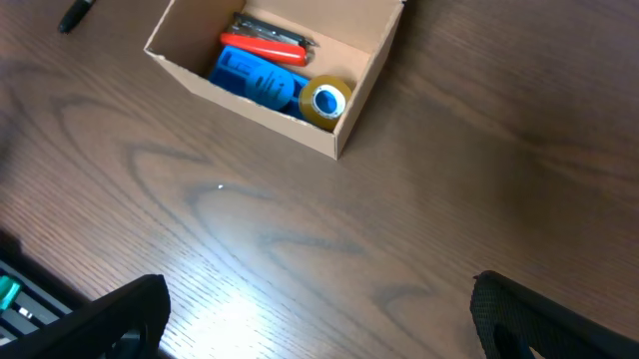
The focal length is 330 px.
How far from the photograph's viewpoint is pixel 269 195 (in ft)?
1.184

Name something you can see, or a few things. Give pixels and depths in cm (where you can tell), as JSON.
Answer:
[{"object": "container", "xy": [240, 105]}, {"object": "tape roll", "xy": [326, 100], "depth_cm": 33.8}, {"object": "loose black marker", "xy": [75, 15], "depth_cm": 40.0}]

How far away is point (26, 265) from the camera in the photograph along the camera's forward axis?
368 mm

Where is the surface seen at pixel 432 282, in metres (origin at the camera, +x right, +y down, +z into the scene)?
(0.122, 0.110, 0.338)

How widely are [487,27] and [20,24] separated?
57.8cm

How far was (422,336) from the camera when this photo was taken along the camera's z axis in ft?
1.087

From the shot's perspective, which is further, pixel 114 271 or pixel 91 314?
pixel 114 271

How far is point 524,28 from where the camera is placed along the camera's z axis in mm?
369

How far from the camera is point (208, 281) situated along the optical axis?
0.352 meters

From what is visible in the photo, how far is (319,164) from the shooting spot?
36.2cm

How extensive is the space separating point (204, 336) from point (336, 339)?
0.466 feet

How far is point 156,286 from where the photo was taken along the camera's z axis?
0.295ft

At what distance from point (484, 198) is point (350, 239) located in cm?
15.0

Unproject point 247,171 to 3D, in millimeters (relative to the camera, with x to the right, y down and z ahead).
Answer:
(-78, -8, 366)

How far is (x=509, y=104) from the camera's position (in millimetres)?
358

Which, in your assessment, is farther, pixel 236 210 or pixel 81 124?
pixel 81 124

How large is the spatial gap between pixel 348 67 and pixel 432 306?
277 mm
